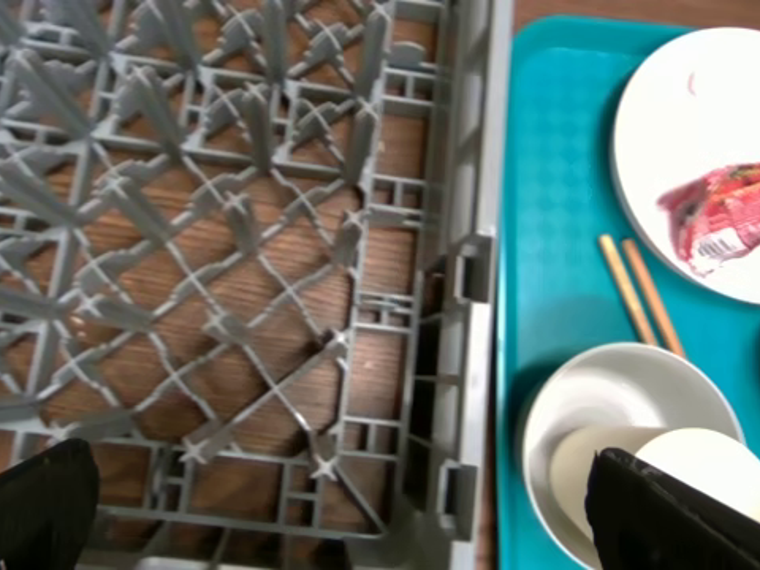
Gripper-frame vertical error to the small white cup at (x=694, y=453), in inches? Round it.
The gripper should go 4 inches down.
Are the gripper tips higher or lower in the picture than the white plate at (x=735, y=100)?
In the picture, the gripper tips appear lower than the white plate at (x=735, y=100).
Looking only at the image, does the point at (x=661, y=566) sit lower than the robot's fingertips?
Yes.
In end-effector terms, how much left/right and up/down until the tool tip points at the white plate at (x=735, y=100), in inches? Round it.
10 inches right and 1 inch up.
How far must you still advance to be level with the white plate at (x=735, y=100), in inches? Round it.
12 inches.
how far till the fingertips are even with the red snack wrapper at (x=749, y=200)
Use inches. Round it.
10 inches.
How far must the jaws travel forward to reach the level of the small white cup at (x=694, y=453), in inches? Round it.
4 inches.
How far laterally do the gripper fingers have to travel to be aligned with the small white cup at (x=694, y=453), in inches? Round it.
6 inches right.
